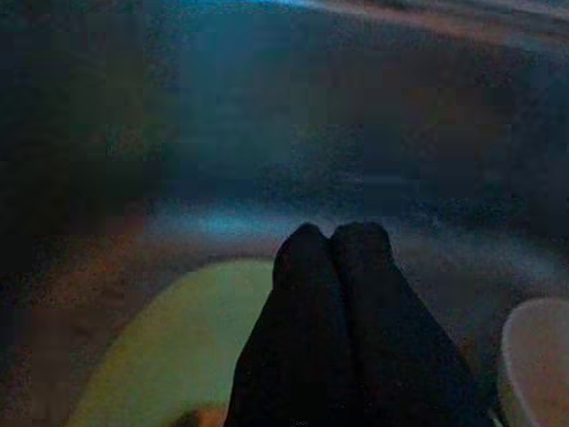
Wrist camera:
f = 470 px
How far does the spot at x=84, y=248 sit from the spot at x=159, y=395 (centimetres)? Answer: approximately 9.9cm
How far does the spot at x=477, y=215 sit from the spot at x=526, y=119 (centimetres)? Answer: approximately 8.0cm
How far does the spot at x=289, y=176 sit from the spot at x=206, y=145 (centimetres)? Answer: approximately 5.9cm
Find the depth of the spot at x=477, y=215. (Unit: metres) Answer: approximately 0.348m
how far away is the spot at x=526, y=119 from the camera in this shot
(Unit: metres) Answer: approximately 0.299m
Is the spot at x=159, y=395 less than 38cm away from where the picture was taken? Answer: yes
